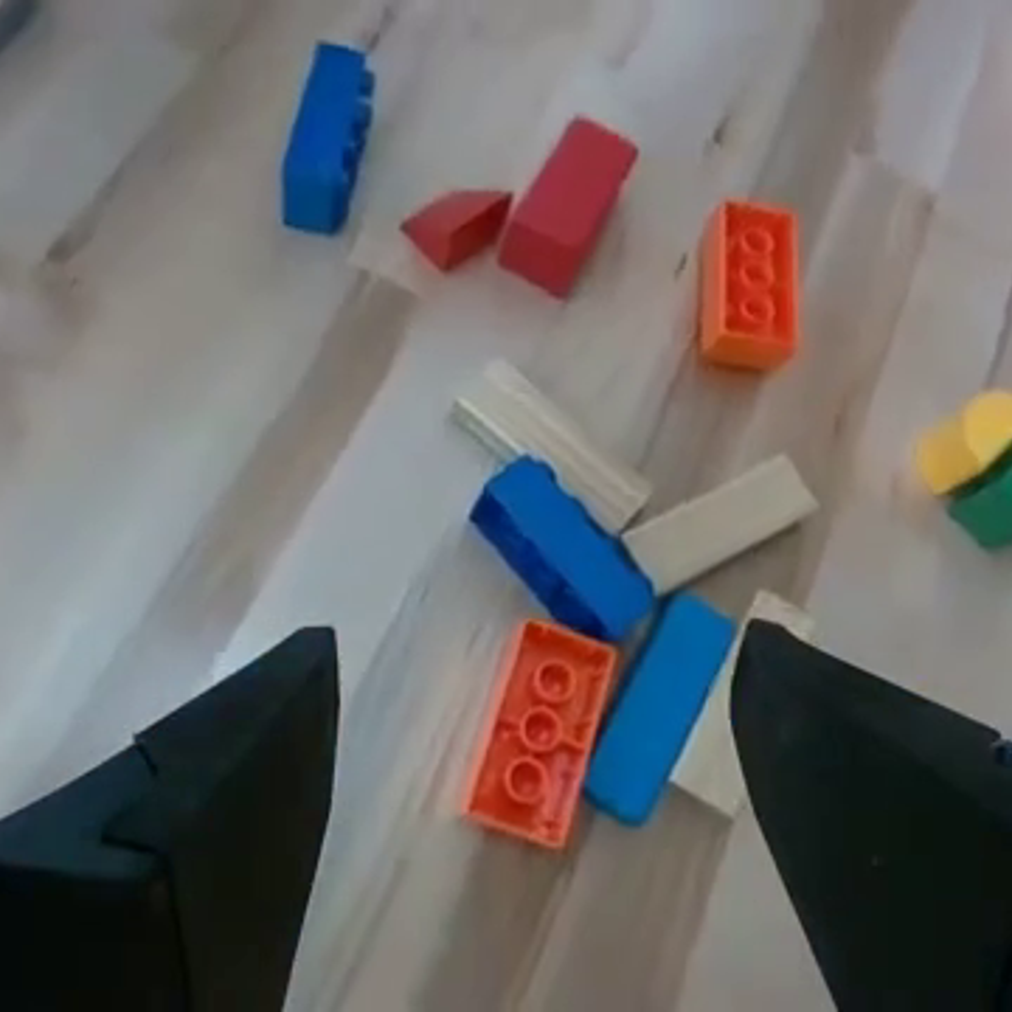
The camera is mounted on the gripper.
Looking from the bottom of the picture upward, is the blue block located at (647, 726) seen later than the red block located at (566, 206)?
No
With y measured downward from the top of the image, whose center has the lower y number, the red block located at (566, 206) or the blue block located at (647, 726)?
The red block
